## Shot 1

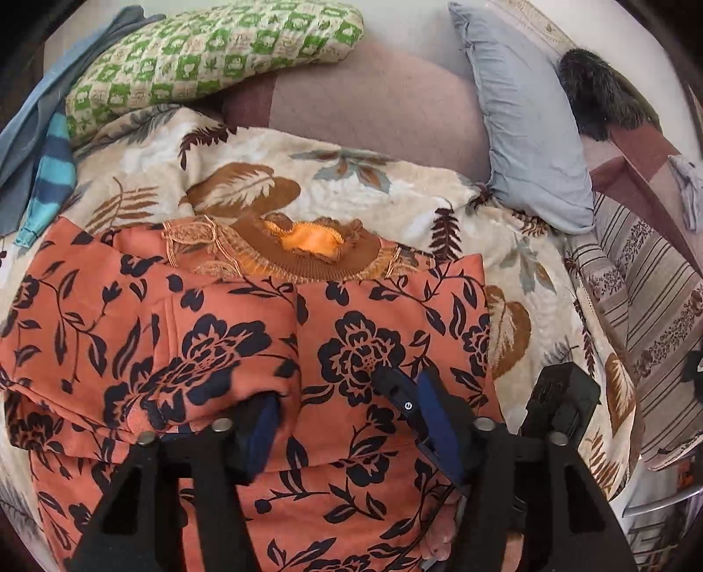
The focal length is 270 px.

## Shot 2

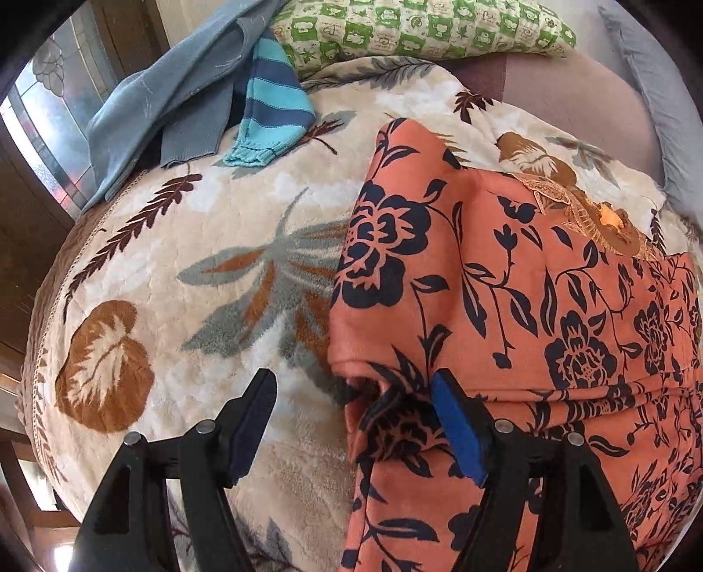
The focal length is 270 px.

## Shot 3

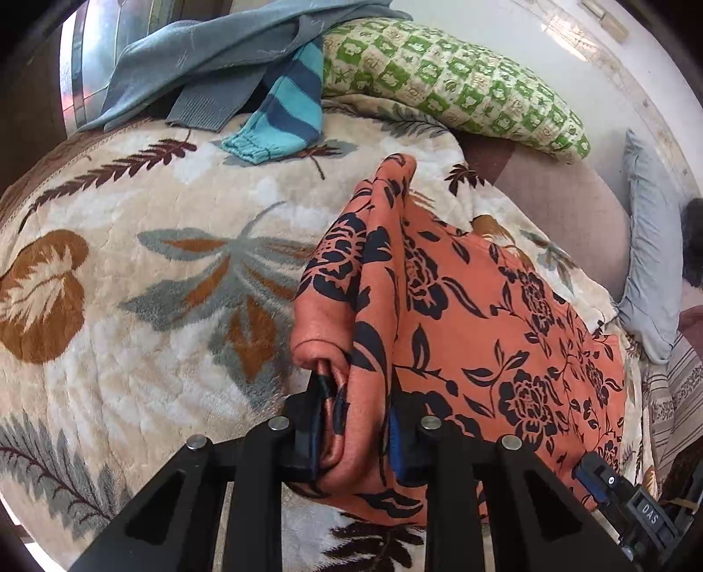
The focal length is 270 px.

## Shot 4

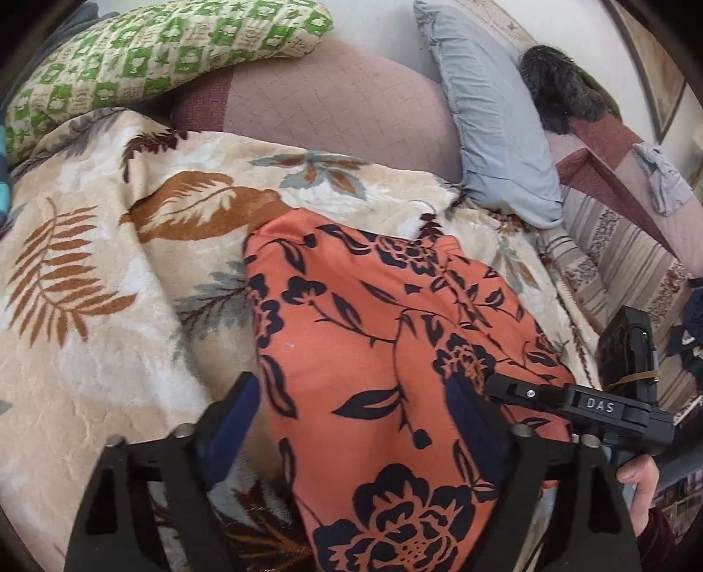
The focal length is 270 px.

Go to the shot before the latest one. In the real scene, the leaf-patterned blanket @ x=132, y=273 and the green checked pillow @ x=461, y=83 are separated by 47.0 cm, point to point.
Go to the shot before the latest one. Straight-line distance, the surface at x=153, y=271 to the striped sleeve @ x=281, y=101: 26.7 cm.
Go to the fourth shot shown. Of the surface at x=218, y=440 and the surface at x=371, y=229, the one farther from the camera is the surface at x=371, y=229.
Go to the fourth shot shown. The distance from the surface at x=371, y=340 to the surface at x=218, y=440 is 9.2 cm.
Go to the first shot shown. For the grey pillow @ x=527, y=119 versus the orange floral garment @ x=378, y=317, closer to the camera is the orange floral garment.
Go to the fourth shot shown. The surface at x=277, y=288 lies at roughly 14.8 cm from the camera.
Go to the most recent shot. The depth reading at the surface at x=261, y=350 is 13.5 cm.
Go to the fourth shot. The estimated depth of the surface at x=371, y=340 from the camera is 14.0 cm.
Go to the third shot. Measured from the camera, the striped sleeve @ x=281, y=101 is 26.5 cm away.
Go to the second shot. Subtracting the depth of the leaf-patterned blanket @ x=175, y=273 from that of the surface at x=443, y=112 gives 9.2 cm.
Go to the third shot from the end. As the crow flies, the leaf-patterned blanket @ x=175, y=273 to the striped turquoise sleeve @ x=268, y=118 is 21.6 cm.
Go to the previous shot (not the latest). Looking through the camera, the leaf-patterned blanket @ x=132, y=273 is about 14.0 cm away.
